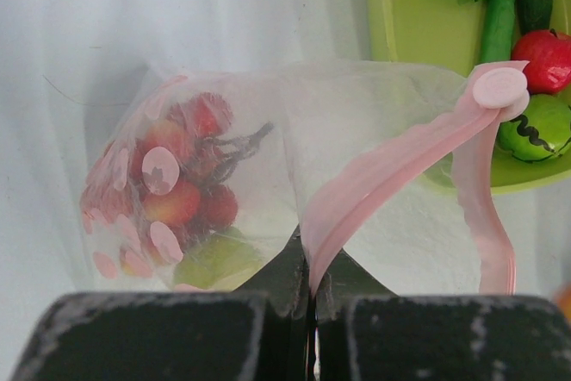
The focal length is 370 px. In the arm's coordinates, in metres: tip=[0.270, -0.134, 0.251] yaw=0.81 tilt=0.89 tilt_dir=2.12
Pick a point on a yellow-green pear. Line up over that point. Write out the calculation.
Yellow-green pear: at (219, 262)
Where the gripper would land: (246, 195)
Error right in the image ≈ -0.028 m
Error up in the image ≈ -0.065 m
Image right, in the arm's axes = (cos(yaw), sin(yaw)) = (cos(0.81), sin(0.81)) = (0.689, 0.724)
Image up, in the arm's axes = (-sin(yaw), cos(yaw)) = (-0.724, 0.689)
Move = error right * image right + error up * image up = -0.028 * (0.689, 0.724) + (-0.065) * (-0.724, 0.689) = (0.028, -0.065) m
New position = tip + move = (0.270, -0.134) + (0.028, -0.065) = (0.298, -0.199) m
Length of the move = sqrt(0.028^2 + (-0.065)^2) = 0.071 m
Already lined up (within 0.02 m)? 0.071 >= 0.02, so no
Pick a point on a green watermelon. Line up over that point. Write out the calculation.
Green watermelon: at (536, 128)
Where the gripper would land: (246, 195)
Error right in the image ≈ 0.311 m
Error up in the image ≈ 0.069 m
Image right, in the arm's axes = (cos(yaw), sin(yaw)) = (cos(0.81), sin(0.81)) = (0.689, 0.724)
Image up, in the arm's axes = (-sin(yaw), cos(yaw)) = (-0.724, 0.689)
Move = error right * image right + error up * image up = 0.311 * (0.689, 0.724) + 0.069 * (-0.724, 0.689) = (0.164, 0.273) m
New position = tip + move = (0.270, -0.134) + (0.164, 0.273) = (0.434, 0.139) m
Length of the move = sqrt(0.164^2 + 0.273^2) = 0.318 m
Already lined up (within 0.02 m)? 0.318 >= 0.02, so no
